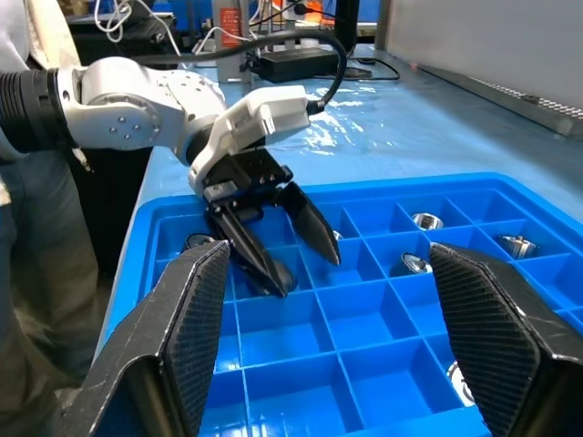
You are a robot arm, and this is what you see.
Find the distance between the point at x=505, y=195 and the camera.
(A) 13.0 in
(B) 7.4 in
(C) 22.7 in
A
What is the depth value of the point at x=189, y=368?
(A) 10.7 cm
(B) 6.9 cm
B
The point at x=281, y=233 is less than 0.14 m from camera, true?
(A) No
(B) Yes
A
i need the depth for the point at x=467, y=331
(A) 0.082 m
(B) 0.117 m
A
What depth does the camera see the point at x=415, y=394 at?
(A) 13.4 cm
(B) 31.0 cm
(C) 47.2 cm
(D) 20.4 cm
D
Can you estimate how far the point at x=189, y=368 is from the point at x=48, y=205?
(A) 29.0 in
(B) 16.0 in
A
